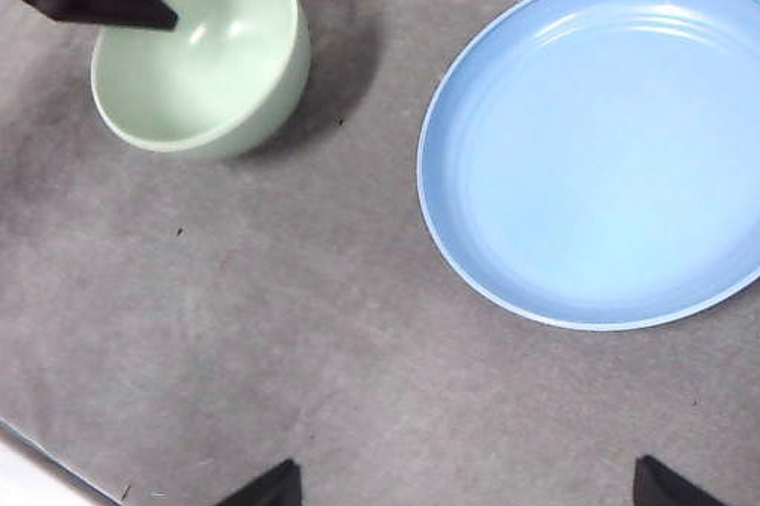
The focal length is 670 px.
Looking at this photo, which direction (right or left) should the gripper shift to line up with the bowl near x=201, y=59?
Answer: Left.
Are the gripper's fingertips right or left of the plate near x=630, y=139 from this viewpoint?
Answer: Left.
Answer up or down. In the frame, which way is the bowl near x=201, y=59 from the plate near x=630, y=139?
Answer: Up.
